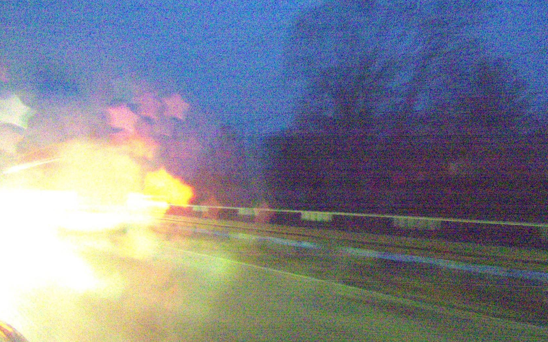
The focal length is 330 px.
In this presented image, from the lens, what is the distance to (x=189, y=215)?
6617 mm

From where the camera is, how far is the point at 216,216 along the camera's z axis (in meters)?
9.12

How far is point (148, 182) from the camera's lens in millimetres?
6016

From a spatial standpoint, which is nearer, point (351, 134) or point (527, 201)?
point (527, 201)

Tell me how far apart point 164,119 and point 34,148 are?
153 inches

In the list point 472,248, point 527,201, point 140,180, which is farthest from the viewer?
point 527,201

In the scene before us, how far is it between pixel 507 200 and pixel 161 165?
22.4 m

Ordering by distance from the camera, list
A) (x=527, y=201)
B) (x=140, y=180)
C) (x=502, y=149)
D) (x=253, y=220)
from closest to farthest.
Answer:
(x=140, y=180), (x=253, y=220), (x=527, y=201), (x=502, y=149)

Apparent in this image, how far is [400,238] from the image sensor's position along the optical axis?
23607mm

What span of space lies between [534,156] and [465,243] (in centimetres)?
668

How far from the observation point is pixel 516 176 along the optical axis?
20.1 meters

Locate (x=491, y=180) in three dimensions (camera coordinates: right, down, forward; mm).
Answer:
(13707, 584, 20512)

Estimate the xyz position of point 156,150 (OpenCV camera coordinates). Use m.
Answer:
(-2.23, -0.38, 6.21)

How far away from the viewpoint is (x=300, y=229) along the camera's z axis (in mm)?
29210

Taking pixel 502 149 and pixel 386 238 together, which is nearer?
pixel 386 238

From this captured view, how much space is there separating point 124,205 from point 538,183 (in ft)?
79.9

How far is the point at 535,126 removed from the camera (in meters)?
21.5

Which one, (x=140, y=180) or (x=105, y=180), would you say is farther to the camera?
(x=140, y=180)

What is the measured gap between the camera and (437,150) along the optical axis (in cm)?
2598

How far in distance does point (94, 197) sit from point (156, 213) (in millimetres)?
1141

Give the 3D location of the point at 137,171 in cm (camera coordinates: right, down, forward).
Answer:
(-246, 2, 587)

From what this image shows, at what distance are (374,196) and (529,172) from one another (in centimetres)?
1322

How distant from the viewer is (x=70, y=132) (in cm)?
612
